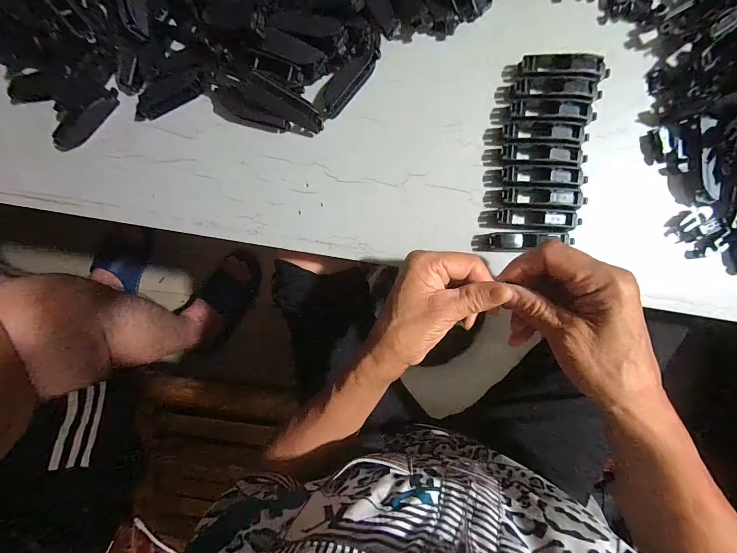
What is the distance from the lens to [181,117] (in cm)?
31.3

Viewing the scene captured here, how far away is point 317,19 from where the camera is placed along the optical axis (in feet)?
0.893

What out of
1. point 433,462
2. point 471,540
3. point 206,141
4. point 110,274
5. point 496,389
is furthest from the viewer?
point 110,274

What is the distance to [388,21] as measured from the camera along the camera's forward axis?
0.272 meters

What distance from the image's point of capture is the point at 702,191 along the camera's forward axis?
0.884ft

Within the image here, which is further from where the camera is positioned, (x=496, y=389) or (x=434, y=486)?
(x=496, y=389)

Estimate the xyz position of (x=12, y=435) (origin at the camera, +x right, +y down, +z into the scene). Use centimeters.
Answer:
(-41.1, 18.3, 37.3)

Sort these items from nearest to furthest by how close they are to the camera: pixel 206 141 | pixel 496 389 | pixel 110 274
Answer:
pixel 206 141
pixel 496 389
pixel 110 274

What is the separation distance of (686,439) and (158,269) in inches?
42.75

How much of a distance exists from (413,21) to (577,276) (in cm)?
24.6

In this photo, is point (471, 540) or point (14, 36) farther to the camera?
point (14, 36)

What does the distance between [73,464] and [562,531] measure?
0.614m

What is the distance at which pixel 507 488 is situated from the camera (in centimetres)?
25.2

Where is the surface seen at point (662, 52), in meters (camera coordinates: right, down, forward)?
(0.251, -0.191, 0.276)

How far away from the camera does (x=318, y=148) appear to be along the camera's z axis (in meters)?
0.307

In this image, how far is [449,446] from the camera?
35.3 centimetres

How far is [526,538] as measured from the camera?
0.695ft

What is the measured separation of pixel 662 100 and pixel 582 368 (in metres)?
0.250

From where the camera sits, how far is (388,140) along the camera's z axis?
304 mm

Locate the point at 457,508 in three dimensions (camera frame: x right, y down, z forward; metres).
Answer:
(0.062, 0.161, 0.224)

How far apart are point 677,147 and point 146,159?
482 millimetres

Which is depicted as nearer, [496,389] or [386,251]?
[386,251]

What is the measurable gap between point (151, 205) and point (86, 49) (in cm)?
14.3
